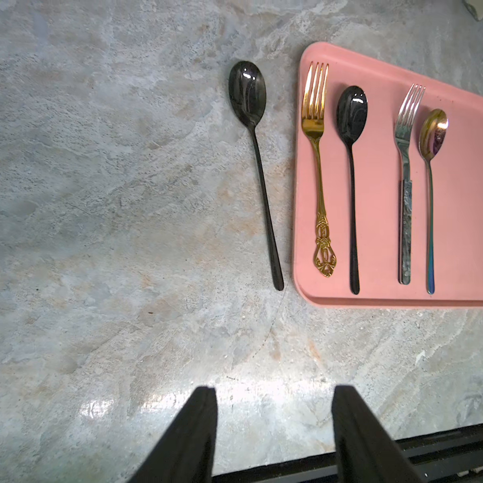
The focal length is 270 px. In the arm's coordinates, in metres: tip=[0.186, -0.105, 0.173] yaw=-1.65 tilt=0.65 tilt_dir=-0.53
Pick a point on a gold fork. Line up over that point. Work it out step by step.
Gold fork: pixel (312, 108)
Where the gripper would land: (218, 319)
Error right in the picture ≈ 0.095 m
Error up in the picture ≈ 0.207 m
Picture right, in the arm's axes = (cos(yaw), sin(yaw)) = (cos(-1.65), sin(-1.65)) = (-0.079, -0.997)
Picture up, in the arm's axes = (-sin(yaw), cos(yaw)) = (0.997, -0.079)
Move = error right * picture right + error up * picture up = 0.095 * (-0.079, -0.997) + 0.207 * (0.997, -0.079) = (0.199, -0.111) m
New position = tip + move = (0.186, -0.105) + (0.199, -0.111) = (0.385, -0.216) m
Length of the move = sqrt(0.199^2 + (-0.111)^2) = 0.228 m
Lined up before the move (within 0.02 m)? 0.228 >= 0.02, so no
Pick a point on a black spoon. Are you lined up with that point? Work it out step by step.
Black spoon: pixel (245, 79)
Where the gripper would land: (218, 319)
Error right in the picture ≈ 0.018 m
Error up in the picture ≈ 0.213 m
Picture right, in the arm's axes = (cos(yaw), sin(yaw)) = (cos(-1.65), sin(-1.65)) = (-0.079, -0.997)
Picture up, in the arm's axes = (-sin(yaw), cos(yaw)) = (0.997, -0.079)
Move = error right * picture right + error up * picture up = 0.018 * (-0.079, -0.997) + 0.213 * (0.997, -0.079) = (0.211, -0.035) m
New position = tip + move = (0.186, -0.105) + (0.211, -0.035) = (0.397, -0.140) m
Length of the move = sqrt(0.211^2 + (-0.035)^2) = 0.214 m
Lined up (within 0.02 m)? 0.214 >= 0.02, so no
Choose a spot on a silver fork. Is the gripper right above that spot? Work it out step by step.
Silver fork: pixel (404, 124)
Where the gripper would land: (218, 319)
Error right in the picture ≈ 0.223 m
Error up in the picture ≈ 0.213 m
Picture right, in the arm's axes = (cos(yaw), sin(yaw)) = (cos(-1.65), sin(-1.65)) = (-0.079, -0.997)
Picture up, in the arm's axes = (-sin(yaw), cos(yaw)) = (0.997, -0.079)
Move = error right * picture right + error up * picture up = 0.223 * (-0.079, -0.997) + 0.213 * (0.997, -0.079) = (0.195, -0.239) m
New position = tip + move = (0.186, -0.105) + (0.195, -0.239) = (0.381, -0.344) m
Length of the move = sqrt(0.195^2 + (-0.239)^2) = 0.308 m
Lined up (within 0.02 m)? 0.308 >= 0.02, so no
